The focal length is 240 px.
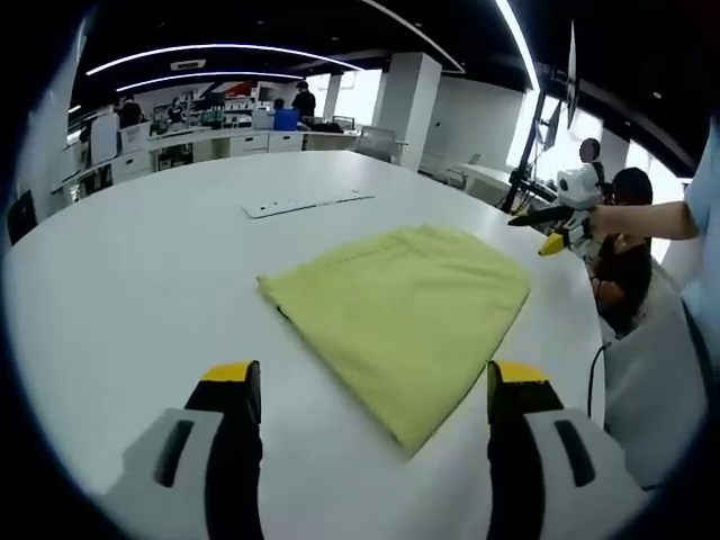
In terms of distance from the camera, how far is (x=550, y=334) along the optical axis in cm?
23.8

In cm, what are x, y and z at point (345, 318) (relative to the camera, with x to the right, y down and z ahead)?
(-2.2, 4.9, 20.8)

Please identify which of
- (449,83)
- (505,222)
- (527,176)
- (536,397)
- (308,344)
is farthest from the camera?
(449,83)

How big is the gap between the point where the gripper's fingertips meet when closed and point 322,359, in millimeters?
66

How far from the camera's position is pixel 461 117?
13.445ft

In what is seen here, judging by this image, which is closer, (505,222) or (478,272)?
(478,272)

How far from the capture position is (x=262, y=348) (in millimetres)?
169

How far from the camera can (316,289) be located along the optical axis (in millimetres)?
234

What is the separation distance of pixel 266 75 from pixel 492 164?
6462 mm

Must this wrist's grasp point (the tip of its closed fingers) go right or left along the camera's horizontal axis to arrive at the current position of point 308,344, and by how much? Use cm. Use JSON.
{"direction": "left", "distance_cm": 4.9}

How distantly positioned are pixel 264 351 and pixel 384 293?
134mm

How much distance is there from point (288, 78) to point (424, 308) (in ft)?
26.11

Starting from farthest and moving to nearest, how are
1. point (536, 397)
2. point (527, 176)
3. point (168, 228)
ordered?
point (527, 176)
point (168, 228)
point (536, 397)

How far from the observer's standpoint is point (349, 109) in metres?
5.06

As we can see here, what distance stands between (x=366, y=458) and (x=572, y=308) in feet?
1.32

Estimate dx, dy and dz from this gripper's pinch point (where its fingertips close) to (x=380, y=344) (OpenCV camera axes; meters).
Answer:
(0.011, 0.018, 0.068)

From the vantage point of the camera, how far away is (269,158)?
75.7cm

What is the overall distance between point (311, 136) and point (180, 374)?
2756mm

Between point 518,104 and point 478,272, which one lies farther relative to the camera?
point 518,104

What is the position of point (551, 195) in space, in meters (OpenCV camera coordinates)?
(0.698, -0.264, 0.693)

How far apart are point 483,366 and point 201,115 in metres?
6.27

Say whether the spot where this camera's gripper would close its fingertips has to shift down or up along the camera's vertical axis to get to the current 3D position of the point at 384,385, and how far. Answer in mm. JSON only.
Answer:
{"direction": "down", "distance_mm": 41}

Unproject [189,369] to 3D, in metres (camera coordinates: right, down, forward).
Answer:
(-0.141, 0.082, 0.130)

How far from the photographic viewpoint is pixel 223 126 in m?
4.13

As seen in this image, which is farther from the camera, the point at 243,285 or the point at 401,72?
the point at 401,72

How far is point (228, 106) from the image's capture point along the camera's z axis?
156.22 inches

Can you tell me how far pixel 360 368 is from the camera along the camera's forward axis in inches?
6.71
